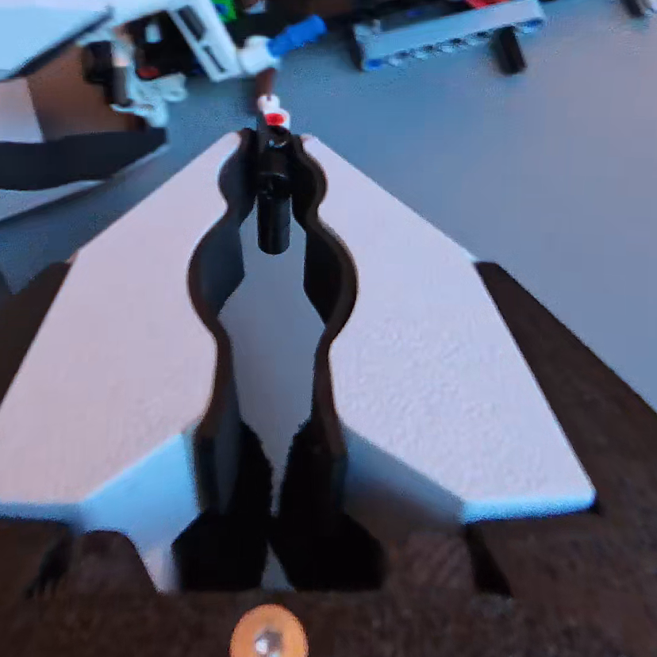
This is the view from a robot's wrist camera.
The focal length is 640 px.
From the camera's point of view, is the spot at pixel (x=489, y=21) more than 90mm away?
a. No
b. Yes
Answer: b
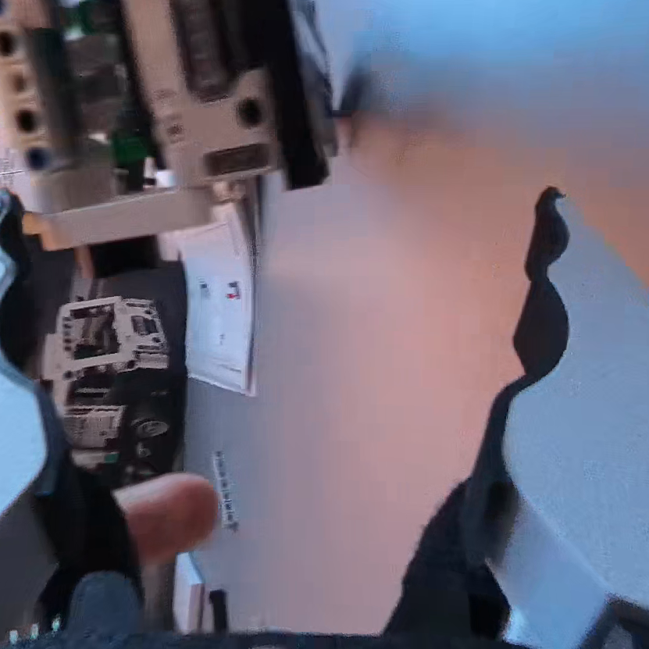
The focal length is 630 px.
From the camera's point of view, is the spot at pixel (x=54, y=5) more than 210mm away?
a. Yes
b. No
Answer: b
